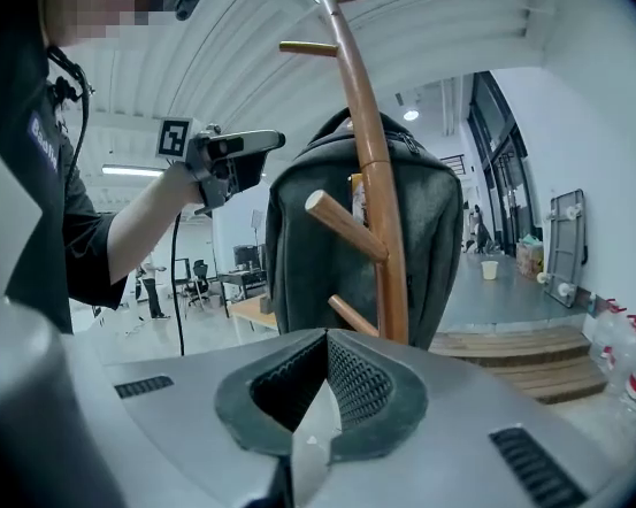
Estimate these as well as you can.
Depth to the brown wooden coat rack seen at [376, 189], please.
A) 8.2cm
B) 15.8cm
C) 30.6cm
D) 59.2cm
B) 15.8cm
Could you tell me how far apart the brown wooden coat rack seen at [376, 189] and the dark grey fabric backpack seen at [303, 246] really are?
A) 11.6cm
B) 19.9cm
A) 11.6cm
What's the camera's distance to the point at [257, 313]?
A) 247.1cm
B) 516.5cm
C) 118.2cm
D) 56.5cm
C) 118.2cm
